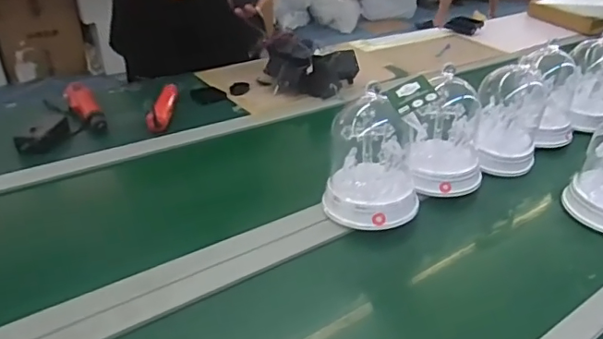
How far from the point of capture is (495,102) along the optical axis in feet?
2.947

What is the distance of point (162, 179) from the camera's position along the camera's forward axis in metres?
1.292

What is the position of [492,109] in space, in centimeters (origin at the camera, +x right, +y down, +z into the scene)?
(35.5, -11.1, 91.1)

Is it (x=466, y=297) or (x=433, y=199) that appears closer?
(x=433, y=199)

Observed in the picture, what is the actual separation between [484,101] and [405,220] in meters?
0.299

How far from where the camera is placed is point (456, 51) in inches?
60.09

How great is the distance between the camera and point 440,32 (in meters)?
1.618

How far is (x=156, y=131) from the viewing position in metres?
1.031

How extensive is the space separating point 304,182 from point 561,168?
25.63 inches

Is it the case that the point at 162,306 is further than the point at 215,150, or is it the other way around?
the point at 215,150

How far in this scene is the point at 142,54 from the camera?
1388 mm

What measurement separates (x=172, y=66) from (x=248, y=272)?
2.659ft

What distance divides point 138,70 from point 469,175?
93.4 centimetres

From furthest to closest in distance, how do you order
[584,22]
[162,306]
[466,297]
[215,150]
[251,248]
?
[584,22], [215,150], [466,297], [251,248], [162,306]

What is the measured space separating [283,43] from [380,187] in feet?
1.733

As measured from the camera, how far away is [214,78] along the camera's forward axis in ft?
4.214

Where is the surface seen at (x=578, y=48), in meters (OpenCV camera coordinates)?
(0.628, -0.275, 1.091)

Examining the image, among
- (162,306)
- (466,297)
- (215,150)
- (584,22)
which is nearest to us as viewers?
(162,306)

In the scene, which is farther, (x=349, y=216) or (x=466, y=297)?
(x=466, y=297)

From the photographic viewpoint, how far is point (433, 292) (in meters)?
1.008

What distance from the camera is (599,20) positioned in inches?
66.30

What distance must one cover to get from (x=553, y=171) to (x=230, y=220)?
813 mm

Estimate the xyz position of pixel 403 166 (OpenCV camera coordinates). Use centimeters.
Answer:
(16.5, -0.4, 81.0)
